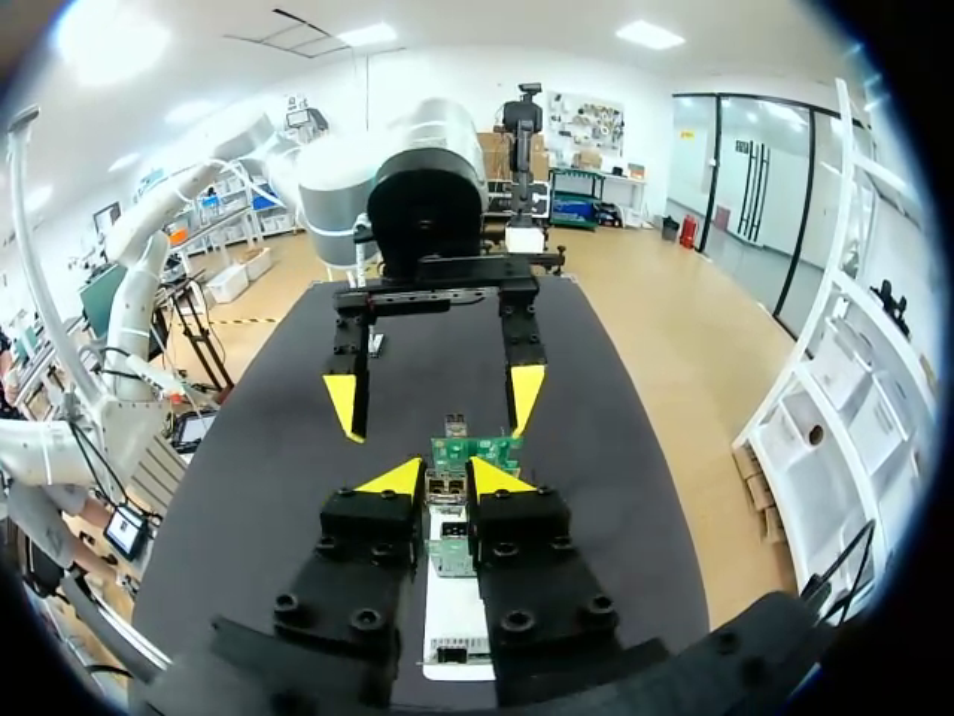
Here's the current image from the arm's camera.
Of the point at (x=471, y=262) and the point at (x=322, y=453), the point at (x=322, y=453) is lower.
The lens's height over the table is 329 mm.
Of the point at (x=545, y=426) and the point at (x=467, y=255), the point at (x=467, y=255) is higher.
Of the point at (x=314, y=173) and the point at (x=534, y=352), the point at (x=314, y=173) is higher.
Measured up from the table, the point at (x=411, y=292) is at 235 mm.
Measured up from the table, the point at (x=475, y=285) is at 239 mm.
